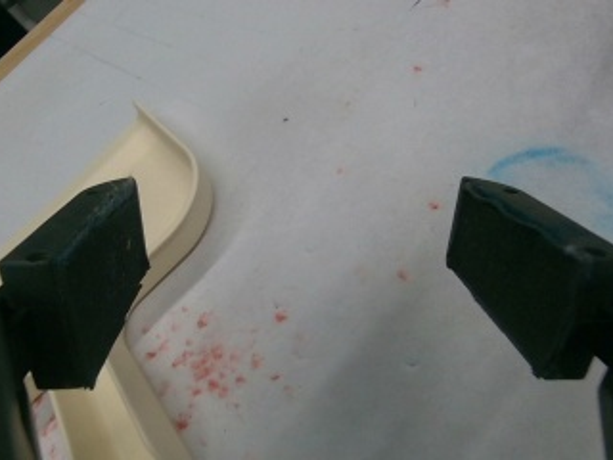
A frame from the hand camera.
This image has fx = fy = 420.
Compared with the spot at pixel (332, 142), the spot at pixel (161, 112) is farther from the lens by 5.0 centimeters.
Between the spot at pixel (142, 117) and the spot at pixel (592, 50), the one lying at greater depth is the spot at pixel (142, 117).
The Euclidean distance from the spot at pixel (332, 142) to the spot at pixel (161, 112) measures 11.2 centimeters.
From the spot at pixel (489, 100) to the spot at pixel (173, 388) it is 16.6 centimeters.
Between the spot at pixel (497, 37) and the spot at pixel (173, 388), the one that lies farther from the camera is the spot at pixel (497, 37).
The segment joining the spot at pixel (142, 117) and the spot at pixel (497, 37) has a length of 17.5 centimeters.
